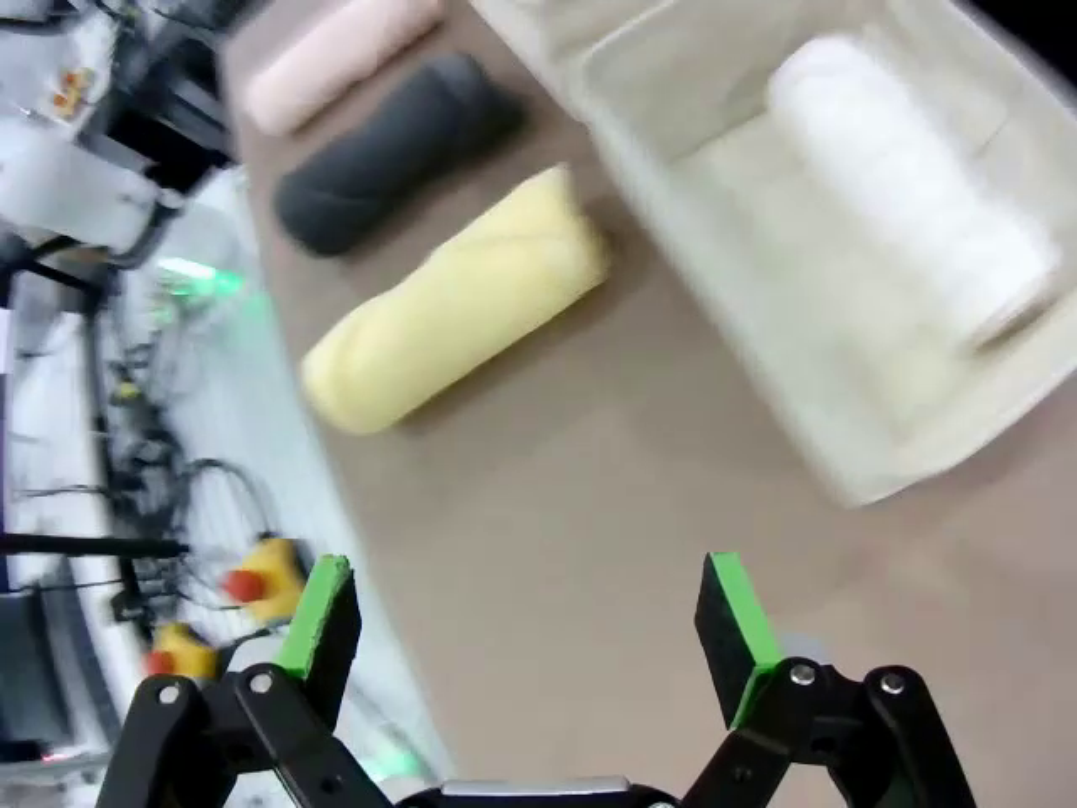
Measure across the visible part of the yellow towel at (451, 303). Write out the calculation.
Physical span: about 7.5 cm
Edges: (423, 264), (491, 358)
Span in the image = sqrt((491 - 423)^2 + (358 - 264)^2) = 116 px
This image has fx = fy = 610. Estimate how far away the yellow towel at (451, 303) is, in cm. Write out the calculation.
Distance from the camera = focal length * physical span / span in the image = 610 * 7.5 / 116 = 39.4 cm
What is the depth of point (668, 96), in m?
0.339
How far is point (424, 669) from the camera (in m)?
0.410
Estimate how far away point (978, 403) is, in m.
0.228
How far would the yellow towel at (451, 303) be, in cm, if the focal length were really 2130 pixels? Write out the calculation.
Distance from the camera = focal length * physical span / span in the image = 2130 * 7.5 / 116 = 137.7 cm
